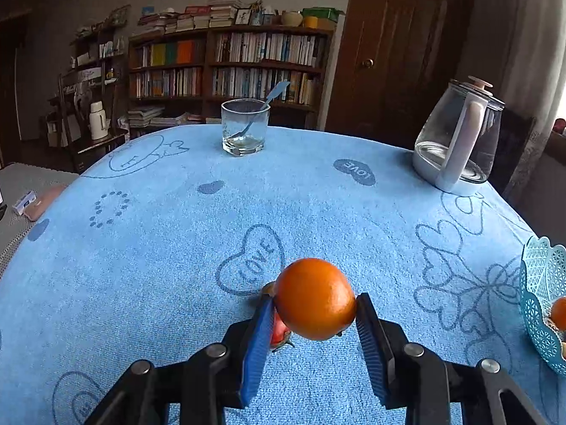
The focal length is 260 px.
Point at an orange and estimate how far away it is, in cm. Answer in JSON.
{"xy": [315, 298], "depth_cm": 10.9}
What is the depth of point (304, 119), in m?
1.652
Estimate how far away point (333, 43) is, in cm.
136.6
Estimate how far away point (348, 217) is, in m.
0.291
